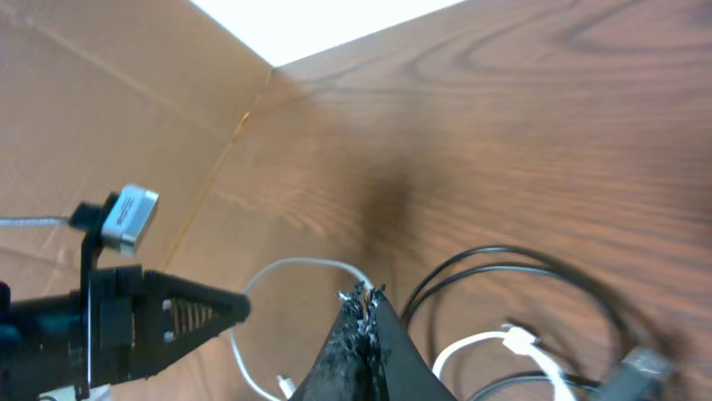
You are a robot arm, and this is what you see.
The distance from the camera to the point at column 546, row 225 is 26.3 centimeters.
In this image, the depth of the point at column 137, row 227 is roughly 25.0 centimeters.
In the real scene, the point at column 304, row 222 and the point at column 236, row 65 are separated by 53.3 centimeters, point to point.
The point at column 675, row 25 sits 26.2 centimeters from the camera.
